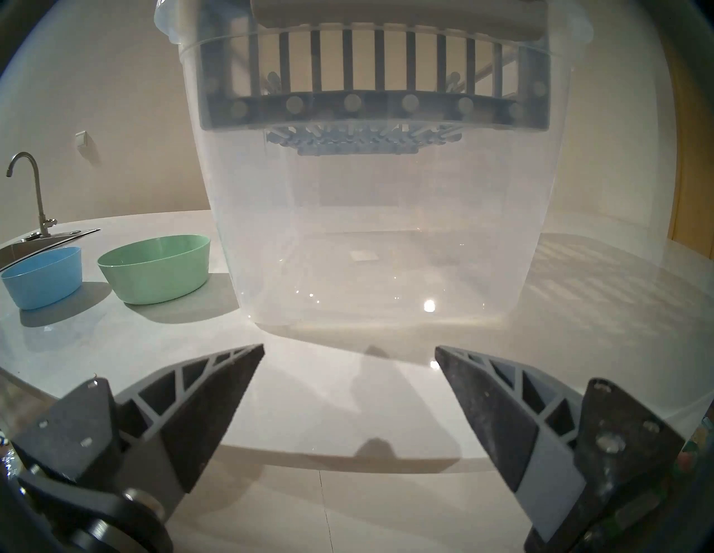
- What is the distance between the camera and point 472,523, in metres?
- Approx. 0.082 metres.
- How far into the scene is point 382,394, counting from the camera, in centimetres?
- Approx. 14.7 centimetres.
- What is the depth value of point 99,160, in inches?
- Approx. 42.7 inches.
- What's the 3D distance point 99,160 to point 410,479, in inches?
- Approx. 67.8 inches.
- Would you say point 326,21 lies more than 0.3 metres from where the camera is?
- No.
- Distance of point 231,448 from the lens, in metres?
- Approx. 0.115 metres.
